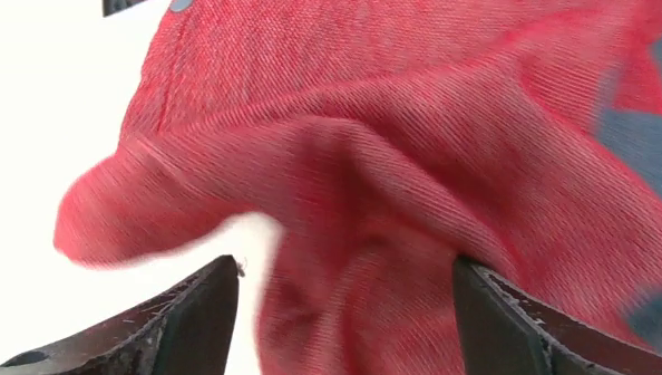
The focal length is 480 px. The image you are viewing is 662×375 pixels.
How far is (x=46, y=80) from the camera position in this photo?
1.485 ft

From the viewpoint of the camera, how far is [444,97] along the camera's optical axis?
144 millimetres

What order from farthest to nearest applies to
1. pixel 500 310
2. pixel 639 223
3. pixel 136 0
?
pixel 136 0
pixel 639 223
pixel 500 310

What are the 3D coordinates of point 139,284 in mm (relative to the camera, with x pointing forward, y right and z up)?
(433, -168, -85)

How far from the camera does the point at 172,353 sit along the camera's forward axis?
94 mm

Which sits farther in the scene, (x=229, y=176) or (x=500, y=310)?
(x=229, y=176)

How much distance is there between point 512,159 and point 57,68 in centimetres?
44.1

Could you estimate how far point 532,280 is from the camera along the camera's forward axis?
149 mm

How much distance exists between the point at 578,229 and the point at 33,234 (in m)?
0.47

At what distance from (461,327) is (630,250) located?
56 millimetres

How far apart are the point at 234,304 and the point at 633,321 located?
0.12 m

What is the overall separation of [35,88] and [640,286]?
1.632 ft

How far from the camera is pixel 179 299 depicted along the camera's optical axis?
10.3 cm

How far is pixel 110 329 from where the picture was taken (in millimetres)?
89

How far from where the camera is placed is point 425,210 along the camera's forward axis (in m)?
0.14

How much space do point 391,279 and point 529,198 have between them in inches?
2.09

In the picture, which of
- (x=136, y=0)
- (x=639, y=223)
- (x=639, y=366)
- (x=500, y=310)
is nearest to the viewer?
(x=639, y=366)

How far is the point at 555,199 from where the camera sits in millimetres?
143

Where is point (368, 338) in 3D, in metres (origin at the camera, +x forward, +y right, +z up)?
(0.169, 0.013, -0.053)

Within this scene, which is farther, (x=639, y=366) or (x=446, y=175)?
(x=446, y=175)

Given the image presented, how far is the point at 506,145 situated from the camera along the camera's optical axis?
14.4cm

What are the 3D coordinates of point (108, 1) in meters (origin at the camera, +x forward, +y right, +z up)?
(0.428, -0.192, 0.160)
